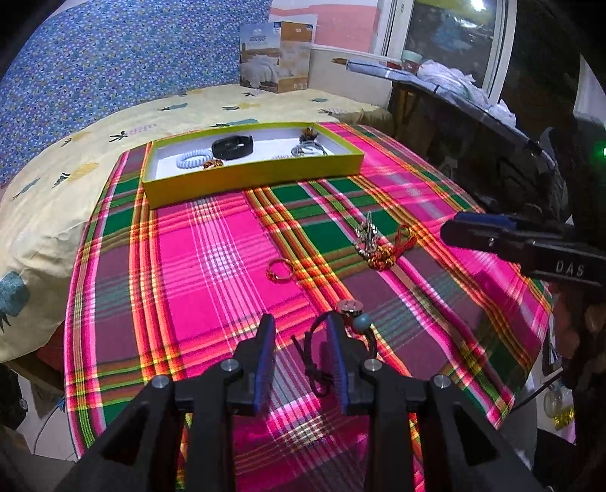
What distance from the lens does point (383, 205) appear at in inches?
10.41

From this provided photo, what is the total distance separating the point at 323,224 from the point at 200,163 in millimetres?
190

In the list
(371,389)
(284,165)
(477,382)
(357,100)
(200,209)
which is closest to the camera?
(371,389)

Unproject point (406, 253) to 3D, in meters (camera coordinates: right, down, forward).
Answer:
(0.106, -0.007, 0.214)

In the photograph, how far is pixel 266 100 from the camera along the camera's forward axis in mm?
979

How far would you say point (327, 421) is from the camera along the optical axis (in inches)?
4.30

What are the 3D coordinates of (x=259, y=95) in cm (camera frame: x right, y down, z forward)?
(-23.2, -95.2, 109.0)

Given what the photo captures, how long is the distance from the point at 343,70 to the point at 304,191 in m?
1.43

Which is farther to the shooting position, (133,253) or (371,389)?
(133,253)

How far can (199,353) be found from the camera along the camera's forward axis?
12.8 cm

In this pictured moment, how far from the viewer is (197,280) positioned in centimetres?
16.3

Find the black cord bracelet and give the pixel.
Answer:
(311,366)

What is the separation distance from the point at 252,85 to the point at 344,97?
62.7 centimetres

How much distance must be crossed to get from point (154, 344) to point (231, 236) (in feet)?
0.36

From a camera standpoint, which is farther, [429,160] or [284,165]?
[429,160]

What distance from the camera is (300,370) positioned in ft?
0.43

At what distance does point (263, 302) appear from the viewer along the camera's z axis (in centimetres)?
16.0

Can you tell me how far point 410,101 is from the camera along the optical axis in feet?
2.58
